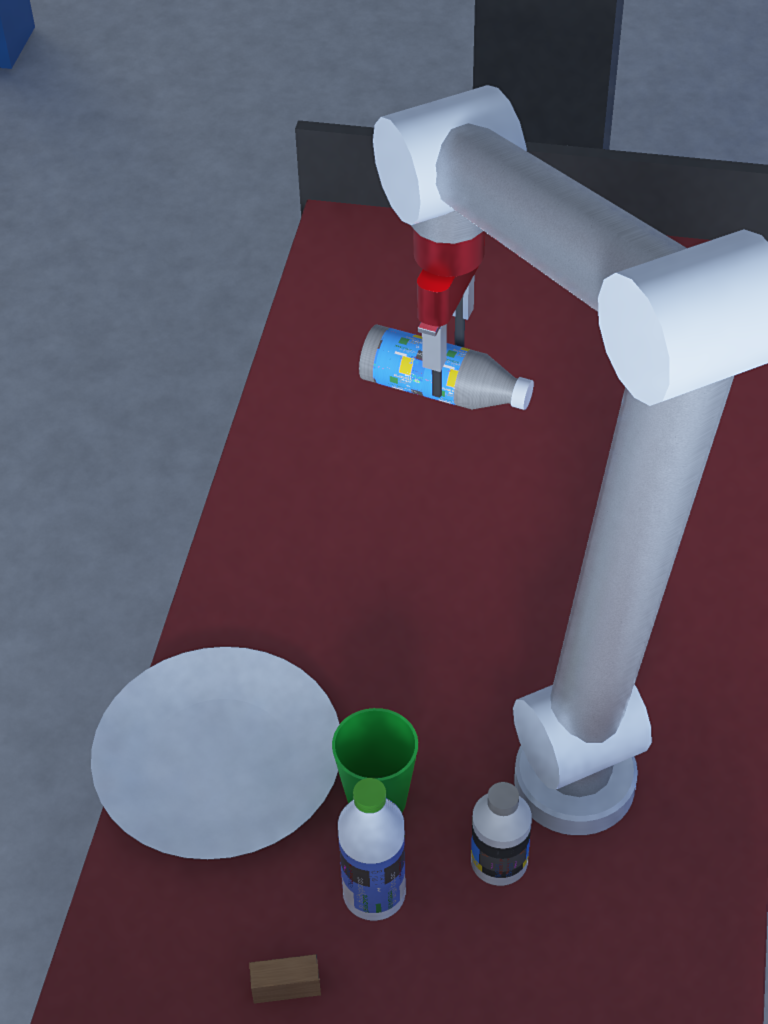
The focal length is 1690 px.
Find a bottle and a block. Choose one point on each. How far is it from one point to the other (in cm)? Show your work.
Bottle: pixel (500, 835), depth ≈ 162.2 cm
Block: pixel (284, 978), depth ≈ 159.0 cm
Offset in the image plane ≈ 24.3 cm
Depth offset = 162.2 - 159.0 = 3.2 cm
Total distance = √(offset in the image plane² + depth offset²) = √(24.3² + 3.2²) = 24.5 cm
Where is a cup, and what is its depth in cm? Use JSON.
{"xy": [376, 752], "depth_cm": 174.6}
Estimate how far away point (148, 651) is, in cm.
288.9
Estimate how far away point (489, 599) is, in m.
1.93
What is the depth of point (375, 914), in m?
1.66
